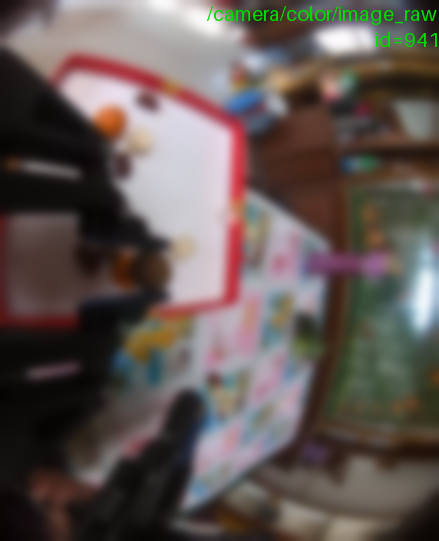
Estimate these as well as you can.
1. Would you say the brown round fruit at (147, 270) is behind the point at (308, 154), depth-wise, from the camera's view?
No
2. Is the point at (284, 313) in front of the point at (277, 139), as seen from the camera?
Yes
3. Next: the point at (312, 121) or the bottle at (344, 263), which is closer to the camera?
Looking at the point at (312, 121) and the bottle at (344, 263), what sits nearer the lens is the bottle at (344, 263).
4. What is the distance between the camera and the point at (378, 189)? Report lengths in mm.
The point at (378, 189) appears at a camera distance of 1025 mm.
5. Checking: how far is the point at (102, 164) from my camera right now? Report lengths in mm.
From where the picture was taken, the point at (102, 164) is about 66 mm away.
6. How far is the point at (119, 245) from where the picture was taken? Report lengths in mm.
The camera is separated from the point at (119, 245) by 85 mm.
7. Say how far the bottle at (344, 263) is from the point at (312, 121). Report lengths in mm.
The real-world distance between the bottle at (344, 263) and the point at (312, 121) is approximately 1258 mm.
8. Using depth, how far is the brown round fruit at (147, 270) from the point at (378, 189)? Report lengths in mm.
Straight-line distance, the brown round fruit at (147, 270) to the point at (378, 189): 1541 mm.
